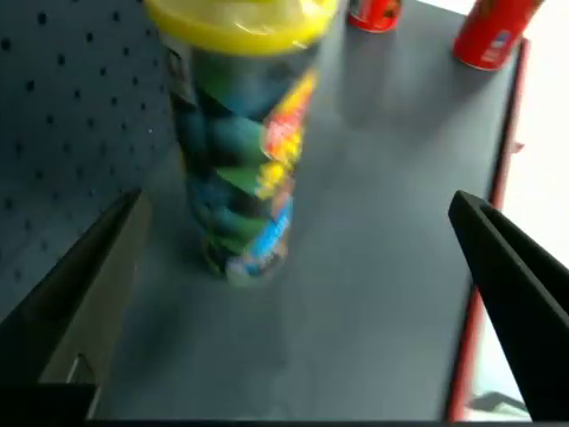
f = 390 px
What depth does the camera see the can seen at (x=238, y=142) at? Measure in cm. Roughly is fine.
16
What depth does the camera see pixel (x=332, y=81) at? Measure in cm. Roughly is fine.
44
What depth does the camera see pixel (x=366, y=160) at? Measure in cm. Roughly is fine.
37
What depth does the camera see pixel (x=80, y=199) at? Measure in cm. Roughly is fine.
28
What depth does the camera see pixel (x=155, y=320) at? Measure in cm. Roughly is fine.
28
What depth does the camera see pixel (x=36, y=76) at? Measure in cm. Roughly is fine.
21
